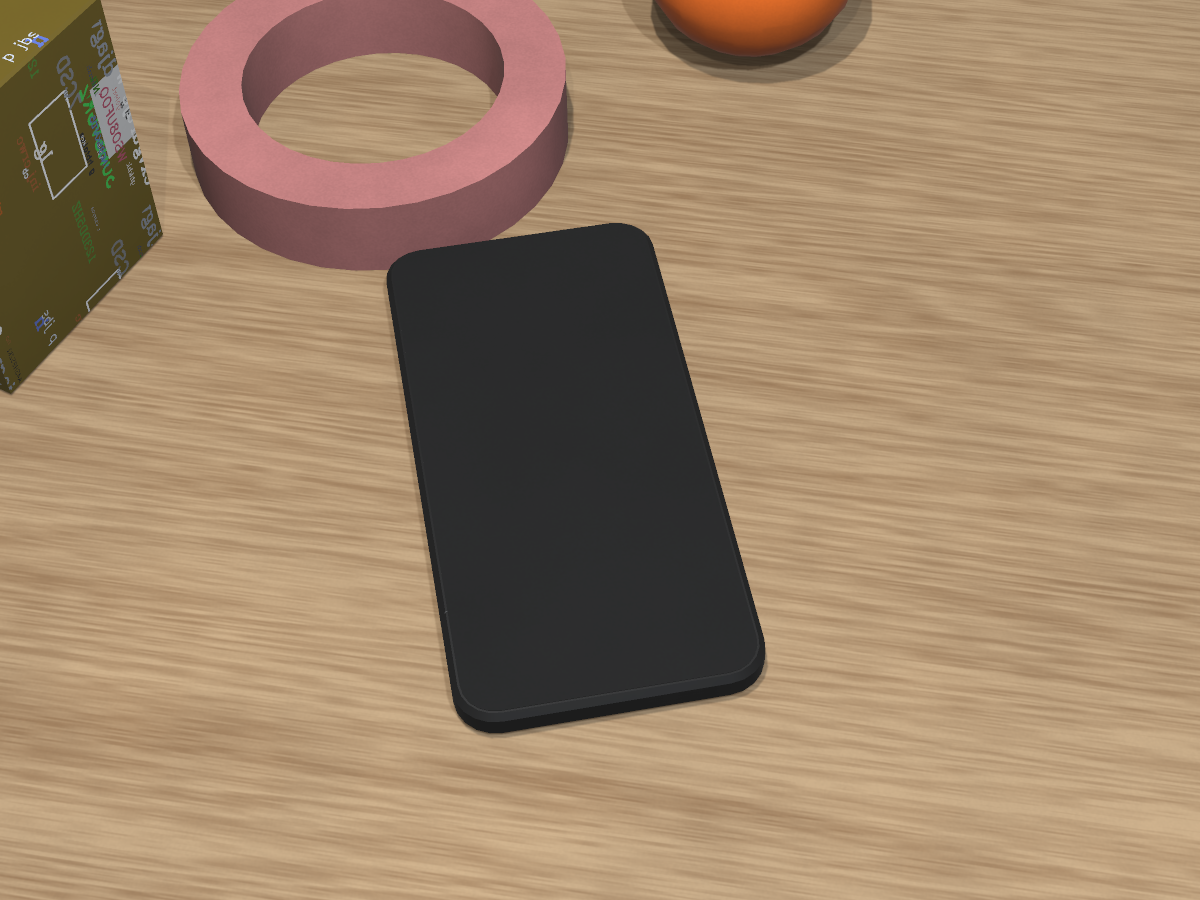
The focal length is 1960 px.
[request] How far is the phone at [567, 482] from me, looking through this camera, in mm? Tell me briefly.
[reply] The camera sees the phone at [567, 482] at a depth of 492 mm.
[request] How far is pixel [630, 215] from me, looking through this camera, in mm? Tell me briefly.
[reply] The camera sees pixel [630, 215] at a depth of 563 mm.
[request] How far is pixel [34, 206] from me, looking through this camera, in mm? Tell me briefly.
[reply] The camera sees pixel [34, 206] at a depth of 503 mm.
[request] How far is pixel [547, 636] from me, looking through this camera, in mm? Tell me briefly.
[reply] The camera sees pixel [547, 636] at a depth of 464 mm.
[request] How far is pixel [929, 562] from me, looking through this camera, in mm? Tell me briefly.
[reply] The camera sees pixel [929, 562] at a depth of 485 mm.
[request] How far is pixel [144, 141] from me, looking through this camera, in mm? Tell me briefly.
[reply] The camera sees pixel [144, 141] at a depth of 586 mm.
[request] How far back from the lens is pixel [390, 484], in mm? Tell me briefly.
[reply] Seen from the camera, pixel [390, 484] lies at a depth of 503 mm.
